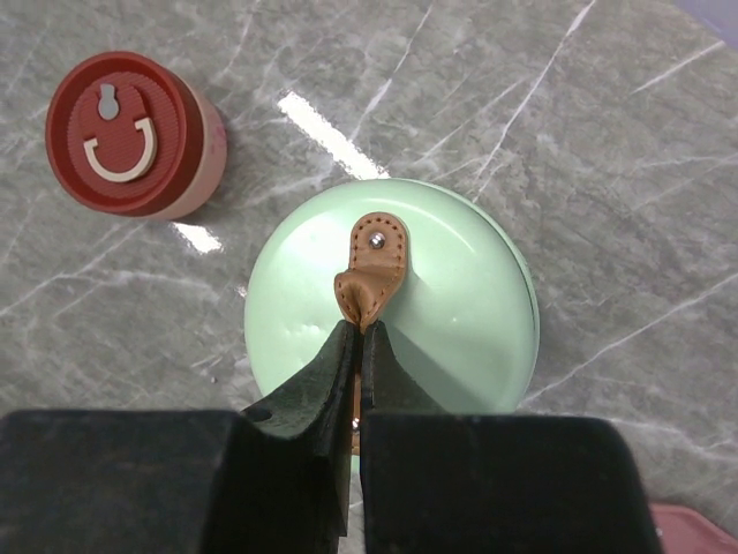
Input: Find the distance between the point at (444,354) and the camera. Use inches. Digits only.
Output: 5.6
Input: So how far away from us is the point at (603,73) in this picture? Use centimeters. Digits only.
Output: 32.6
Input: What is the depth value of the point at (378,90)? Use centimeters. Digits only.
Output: 35.3
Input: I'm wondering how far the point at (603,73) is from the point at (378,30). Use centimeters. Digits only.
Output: 17.1
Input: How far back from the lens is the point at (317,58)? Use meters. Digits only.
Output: 0.360
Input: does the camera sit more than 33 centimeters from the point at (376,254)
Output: No
